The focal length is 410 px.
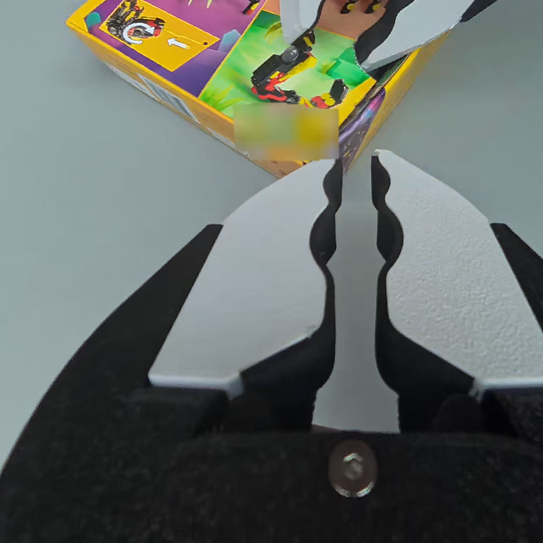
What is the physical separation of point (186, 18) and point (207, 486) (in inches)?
8.18

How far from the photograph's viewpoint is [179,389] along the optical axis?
0.233ft

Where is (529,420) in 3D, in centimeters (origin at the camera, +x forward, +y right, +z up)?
(5.7, 3.7, -2.1)

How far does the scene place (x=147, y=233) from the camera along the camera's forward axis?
0.745ft

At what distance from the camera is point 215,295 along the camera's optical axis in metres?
0.083

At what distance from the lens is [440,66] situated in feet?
0.654

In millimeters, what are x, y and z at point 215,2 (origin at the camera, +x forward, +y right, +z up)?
(193, -29, 134)

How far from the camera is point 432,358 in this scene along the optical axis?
0.066 metres

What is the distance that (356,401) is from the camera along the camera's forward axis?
182 millimetres

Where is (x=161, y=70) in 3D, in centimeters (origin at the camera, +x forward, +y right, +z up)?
(19.3, -5.1, 9.6)

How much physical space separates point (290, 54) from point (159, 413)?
16.3cm

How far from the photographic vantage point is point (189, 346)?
0.249 feet

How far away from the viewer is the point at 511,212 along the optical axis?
0.176 metres

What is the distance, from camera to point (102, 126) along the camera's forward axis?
0.250 meters
